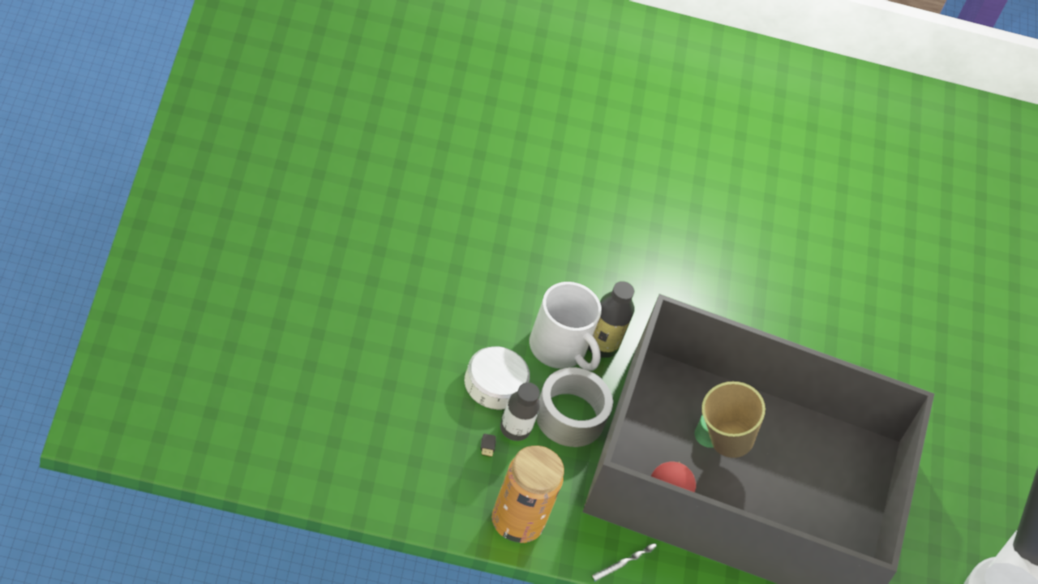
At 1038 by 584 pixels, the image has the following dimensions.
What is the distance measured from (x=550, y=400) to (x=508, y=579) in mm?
815

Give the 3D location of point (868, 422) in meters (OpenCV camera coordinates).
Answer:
(0.488, 0.182, 3.118)

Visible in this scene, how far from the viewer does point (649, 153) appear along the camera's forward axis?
3.363 m

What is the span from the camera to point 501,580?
12.247 feet

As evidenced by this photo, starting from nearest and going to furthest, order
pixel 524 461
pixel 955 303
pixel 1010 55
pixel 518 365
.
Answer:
1. pixel 524 461
2. pixel 518 365
3. pixel 955 303
4. pixel 1010 55

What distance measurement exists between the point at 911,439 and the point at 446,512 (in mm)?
650

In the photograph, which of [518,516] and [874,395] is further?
[874,395]

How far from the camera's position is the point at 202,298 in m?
3.040

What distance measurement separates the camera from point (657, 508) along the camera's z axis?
9.525 ft

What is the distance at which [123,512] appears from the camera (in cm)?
366.5

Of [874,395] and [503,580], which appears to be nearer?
[874,395]

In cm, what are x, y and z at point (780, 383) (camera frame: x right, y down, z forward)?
(36.5, 12.7, 310.9)

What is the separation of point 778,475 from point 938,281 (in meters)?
0.470

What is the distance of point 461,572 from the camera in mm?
3727

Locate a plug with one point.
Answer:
(488, 444)

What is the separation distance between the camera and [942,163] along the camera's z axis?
3.476m

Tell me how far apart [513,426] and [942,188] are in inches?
34.49

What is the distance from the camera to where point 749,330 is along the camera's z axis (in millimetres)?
3044
